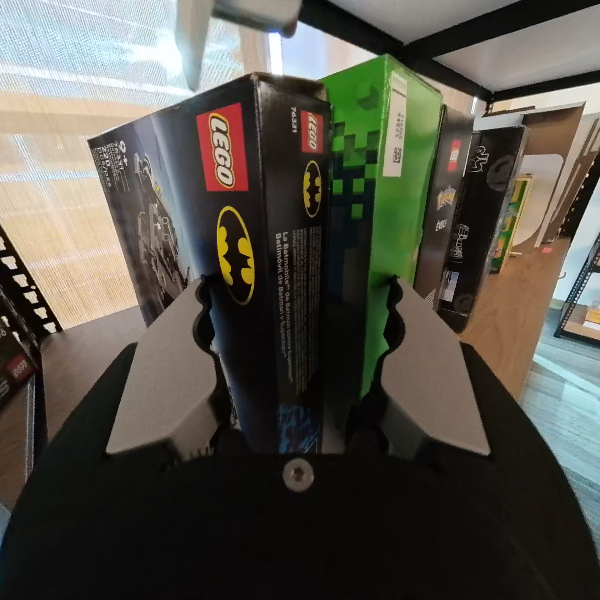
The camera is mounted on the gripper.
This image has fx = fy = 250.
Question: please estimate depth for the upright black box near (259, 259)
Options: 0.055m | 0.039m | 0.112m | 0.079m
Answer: 0.112m

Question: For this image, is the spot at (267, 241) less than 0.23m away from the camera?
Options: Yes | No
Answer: Yes

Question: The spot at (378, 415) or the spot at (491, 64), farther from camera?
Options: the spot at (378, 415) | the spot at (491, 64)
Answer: the spot at (491, 64)

